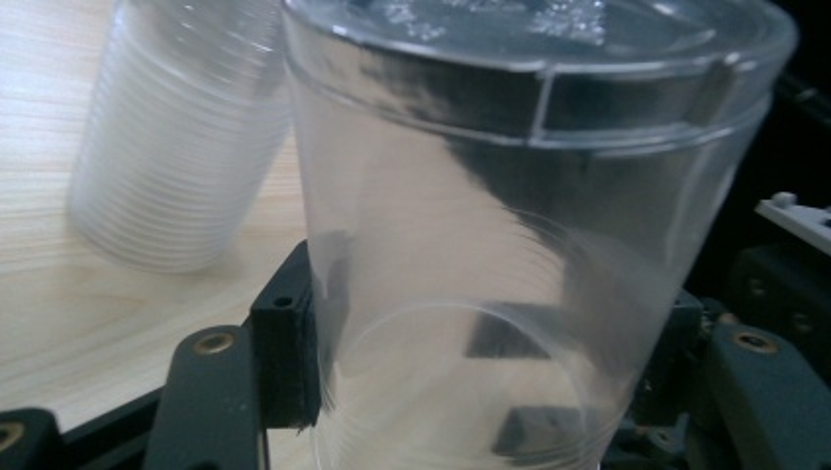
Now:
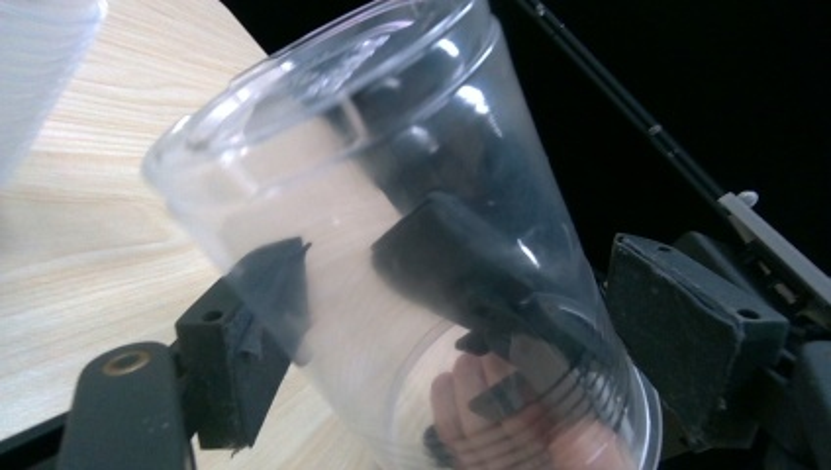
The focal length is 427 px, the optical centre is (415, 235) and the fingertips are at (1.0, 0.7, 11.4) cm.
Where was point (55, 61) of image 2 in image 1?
[272, 137]
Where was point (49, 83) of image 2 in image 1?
[268, 153]
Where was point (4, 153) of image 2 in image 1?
[240, 209]
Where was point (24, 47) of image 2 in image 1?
[259, 129]
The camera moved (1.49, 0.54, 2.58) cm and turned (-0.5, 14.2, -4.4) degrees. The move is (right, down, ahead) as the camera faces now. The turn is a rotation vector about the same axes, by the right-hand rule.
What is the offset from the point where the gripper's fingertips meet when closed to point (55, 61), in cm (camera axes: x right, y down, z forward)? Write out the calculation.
Same point in image 1: (272, 137)
Lens distortion: small
Without the rotation = (272, 137) rotated by (0.5, -14.2, 4.4) degrees = (150, 104)
Parallax in x = 150 − 55 = 95 px
Pixels from centre = 150 − 415 = -265 px
Depth = (focal length × move right − pixels from centre × move ahead) / parallax = (427 × 1.49 − (-265) × 2.58) / 95 = (636.23 − (-683.7)) / 95 = 1319.93 / 95 = 13.9 cm
Right of the camera = (x − centre x) × depth / focal length = (55 − 415) × 13.9 / 427 = -11.7 cm
Down from the camera = (y − centre y) × depth / focal length = (61 − 235) × 13.9 / 427 = -5.7 cm
Offset = (right, down, depth) − fingertips = (-11.7, -5.7, 13.9) − (1.0, 0.7, 11.4) = (-12.7, -6.4, 2.5) cm
Is that point where the fingertips would close? no
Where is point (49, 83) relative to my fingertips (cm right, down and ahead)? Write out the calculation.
Same point in image 1: (268, 153)
Lens distortion: small
Without the rotation = (268, 153) rotated by (0.5, -14.2, 4.4) degrees = (144, 121)
Parallax in x = 144 − 49 = 95 px
Pixels from centre = 144 − 415 = -271 px
Depth = (focal length × move right − pixels from centre × move ahead) / parallax = (427 × 1.49 − (-271) × 2.58) / 95 = (636.23 − (-699.18)) / 95 = 1335.41 / 95 = 14.1 cm
Right of the camera = (x − centre x) × depth / focal length = (49 − 415) × 14.1 / 427 = -12.1 cm
Down from the camera = (y − centre y) × depth / focal length = (83 − 235) × 14.1 / 427 = -5.0 cm
Offset = (right, down, depth) − fingertips = (-12.1, -5.0, 14.1) − (1.0, 0.7, 11.4) = (-13.1, -5.7, 2.7) cm
Is that point where the fingertips would close? no
